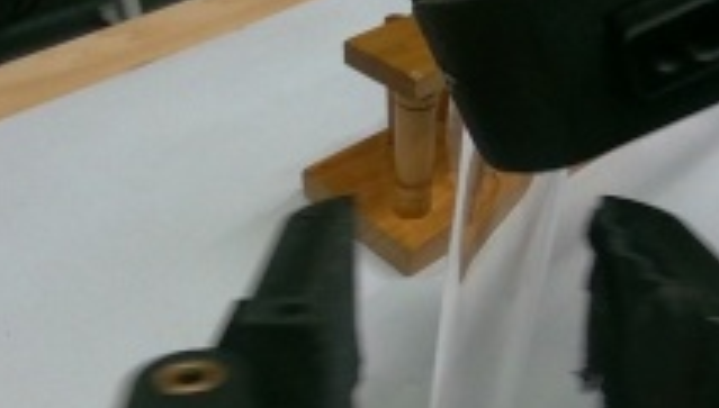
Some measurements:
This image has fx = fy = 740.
What's the camera depth reading for the wooden rack at pixel <413, 150>, in metres? Number only.
0.267
quick q: the spot at pixel <427, 153> farther from cam than the spot at pixel <666, 109>?
yes
From where this photo was taken, how far away is the spot at pixel <325, 392>, in metres? Number only.
0.080
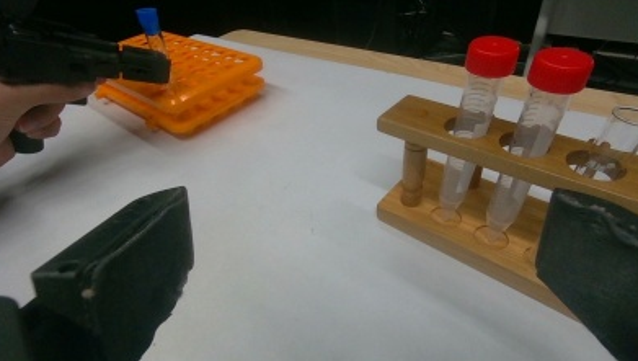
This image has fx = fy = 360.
What's the camera depth reading for the wooden rack at pixel <485, 149>, in metres? Number only.
0.170
quick q: the spot at pixel <379, 167> farther from cam than the spot at pixel <350, 67>?
no
From where this photo was taken, how far away is the spot at pixel <377, 314>, in metres? Number only.
0.203
